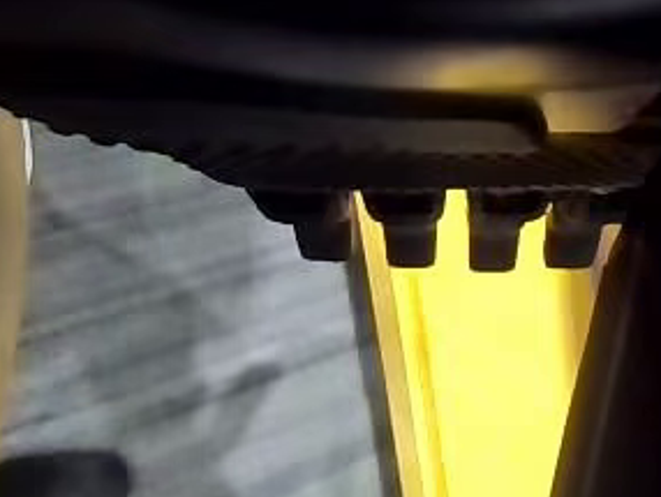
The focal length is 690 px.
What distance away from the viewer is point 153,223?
0.60 m

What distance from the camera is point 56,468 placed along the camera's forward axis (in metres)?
0.61

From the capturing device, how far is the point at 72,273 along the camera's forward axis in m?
0.58

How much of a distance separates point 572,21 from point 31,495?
2.146 ft

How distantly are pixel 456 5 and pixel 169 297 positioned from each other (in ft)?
1.92

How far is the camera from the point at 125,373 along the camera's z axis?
61.4 cm

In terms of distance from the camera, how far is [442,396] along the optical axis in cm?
53.1

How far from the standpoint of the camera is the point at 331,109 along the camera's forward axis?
0.217ft

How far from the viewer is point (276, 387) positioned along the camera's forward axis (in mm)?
670

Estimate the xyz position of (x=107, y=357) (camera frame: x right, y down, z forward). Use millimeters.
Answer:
(-180, 92, 607)

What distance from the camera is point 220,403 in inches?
25.72

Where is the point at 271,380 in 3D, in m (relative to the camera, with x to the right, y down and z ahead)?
(-0.055, 0.127, 0.668)

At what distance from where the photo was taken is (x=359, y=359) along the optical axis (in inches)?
27.59

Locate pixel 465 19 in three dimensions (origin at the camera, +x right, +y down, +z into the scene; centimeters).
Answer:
(1.0, -1.6, 5.1)

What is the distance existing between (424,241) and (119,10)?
8.5 centimetres

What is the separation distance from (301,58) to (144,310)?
575 millimetres

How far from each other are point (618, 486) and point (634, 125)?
31mm
